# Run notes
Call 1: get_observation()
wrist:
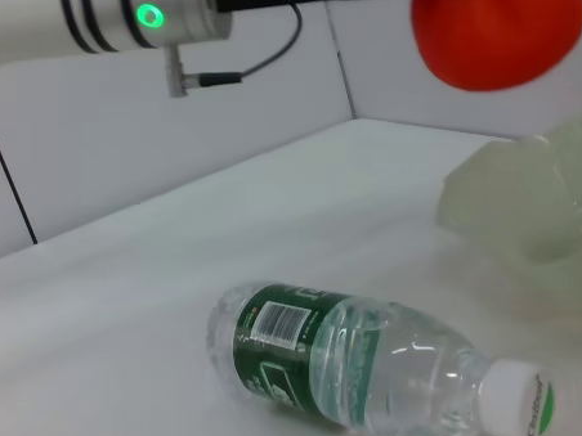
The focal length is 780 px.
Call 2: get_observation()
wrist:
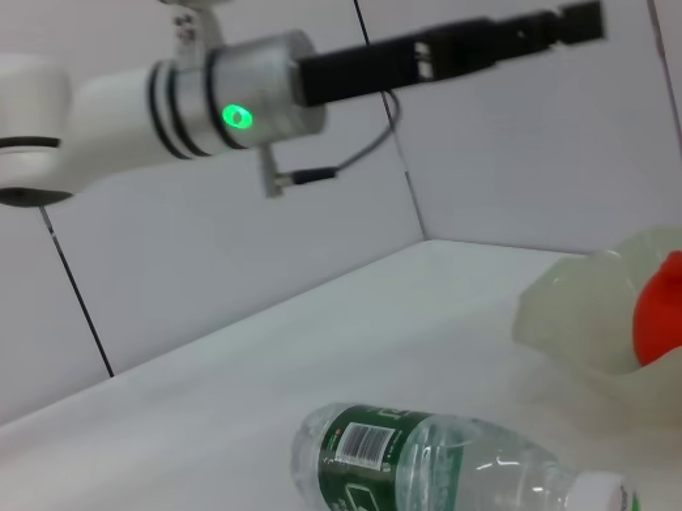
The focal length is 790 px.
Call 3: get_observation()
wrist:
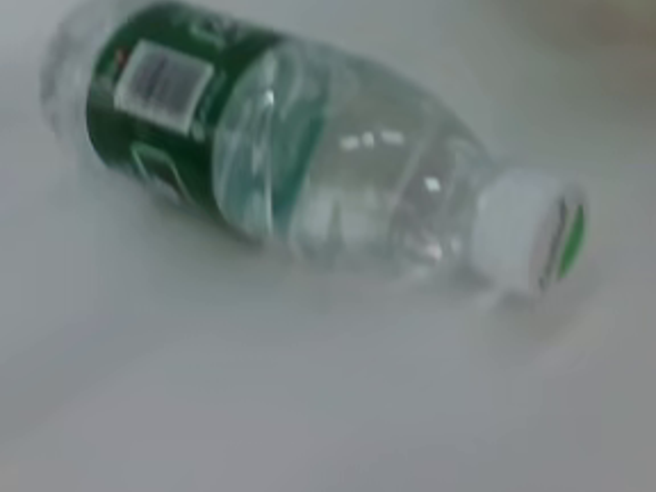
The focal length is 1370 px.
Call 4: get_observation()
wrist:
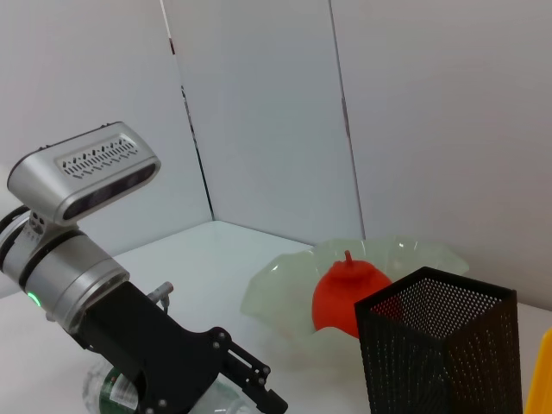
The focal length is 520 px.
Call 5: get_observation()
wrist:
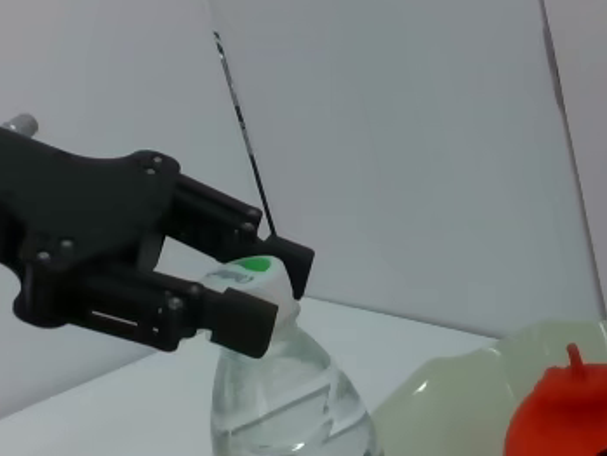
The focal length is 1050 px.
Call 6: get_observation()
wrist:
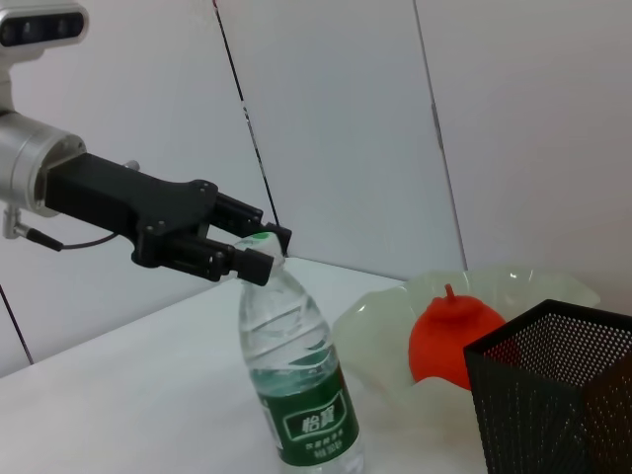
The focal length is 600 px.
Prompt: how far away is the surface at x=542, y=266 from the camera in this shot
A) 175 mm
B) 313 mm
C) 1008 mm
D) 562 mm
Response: D) 562 mm

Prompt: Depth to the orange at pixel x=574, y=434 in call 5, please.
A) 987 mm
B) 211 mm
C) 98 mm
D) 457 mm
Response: D) 457 mm

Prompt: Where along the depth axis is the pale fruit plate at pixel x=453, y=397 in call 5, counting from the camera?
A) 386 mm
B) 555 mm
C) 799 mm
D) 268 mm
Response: B) 555 mm

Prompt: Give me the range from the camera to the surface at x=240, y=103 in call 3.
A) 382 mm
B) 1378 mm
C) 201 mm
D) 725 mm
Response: A) 382 mm

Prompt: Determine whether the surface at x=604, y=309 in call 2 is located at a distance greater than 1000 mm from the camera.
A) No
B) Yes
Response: A) No

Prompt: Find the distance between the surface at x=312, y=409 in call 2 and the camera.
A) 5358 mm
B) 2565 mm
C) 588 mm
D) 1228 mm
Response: C) 588 mm

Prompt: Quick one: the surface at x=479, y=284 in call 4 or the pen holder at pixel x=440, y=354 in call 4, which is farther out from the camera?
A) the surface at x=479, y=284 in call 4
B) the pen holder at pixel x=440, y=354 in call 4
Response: A) the surface at x=479, y=284 in call 4

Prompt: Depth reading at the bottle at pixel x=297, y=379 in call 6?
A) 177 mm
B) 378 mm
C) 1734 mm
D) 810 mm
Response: B) 378 mm

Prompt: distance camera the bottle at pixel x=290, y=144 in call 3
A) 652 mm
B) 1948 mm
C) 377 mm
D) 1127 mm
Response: C) 377 mm

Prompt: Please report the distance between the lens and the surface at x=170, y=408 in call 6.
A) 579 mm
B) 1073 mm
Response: A) 579 mm

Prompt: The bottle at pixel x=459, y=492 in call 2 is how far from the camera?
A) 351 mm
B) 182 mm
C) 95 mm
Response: A) 351 mm

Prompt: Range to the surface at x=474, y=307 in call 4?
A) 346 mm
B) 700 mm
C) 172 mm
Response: A) 346 mm

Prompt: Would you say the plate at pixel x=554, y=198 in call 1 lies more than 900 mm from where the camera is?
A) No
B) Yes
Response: A) No

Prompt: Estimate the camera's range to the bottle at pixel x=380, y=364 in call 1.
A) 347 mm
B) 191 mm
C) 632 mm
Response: A) 347 mm

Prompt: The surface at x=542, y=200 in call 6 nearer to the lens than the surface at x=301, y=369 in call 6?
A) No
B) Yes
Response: A) No

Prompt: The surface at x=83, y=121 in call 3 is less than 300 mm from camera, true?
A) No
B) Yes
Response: A) No

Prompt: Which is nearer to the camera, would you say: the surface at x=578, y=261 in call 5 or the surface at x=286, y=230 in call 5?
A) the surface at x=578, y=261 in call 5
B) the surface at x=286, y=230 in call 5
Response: A) the surface at x=578, y=261 in call 5

